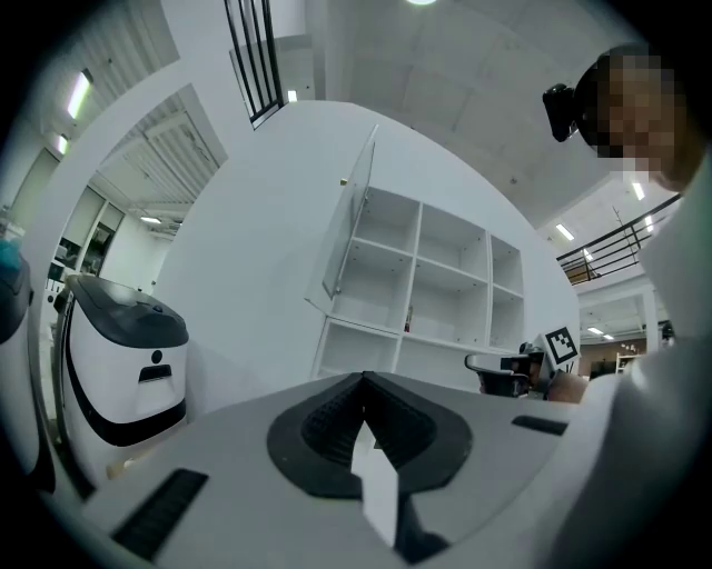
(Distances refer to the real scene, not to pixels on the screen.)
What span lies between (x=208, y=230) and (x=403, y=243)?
4.182ft

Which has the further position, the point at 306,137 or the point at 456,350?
the point at 306,137

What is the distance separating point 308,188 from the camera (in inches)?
39.36

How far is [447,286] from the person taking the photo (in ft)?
2.759

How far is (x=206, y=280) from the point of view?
0.797m

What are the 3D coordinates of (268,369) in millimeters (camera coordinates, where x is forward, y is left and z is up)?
(721, 443, -412)

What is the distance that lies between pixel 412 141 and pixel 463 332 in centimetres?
172.4

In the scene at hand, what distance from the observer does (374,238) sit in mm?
936

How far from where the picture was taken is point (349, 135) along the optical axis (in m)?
1.212

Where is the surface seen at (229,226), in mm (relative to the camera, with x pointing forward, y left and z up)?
(895, 831, 388)

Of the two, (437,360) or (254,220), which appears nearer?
(437,360)

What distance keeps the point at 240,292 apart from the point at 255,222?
1.456 feet

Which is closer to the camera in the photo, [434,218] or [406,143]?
[434,218]

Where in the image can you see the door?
(347, 228)

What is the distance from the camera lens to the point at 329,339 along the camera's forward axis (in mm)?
781

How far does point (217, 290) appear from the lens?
0.790 m

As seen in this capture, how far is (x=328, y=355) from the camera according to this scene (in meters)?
0.763

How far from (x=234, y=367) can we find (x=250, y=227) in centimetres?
80.8
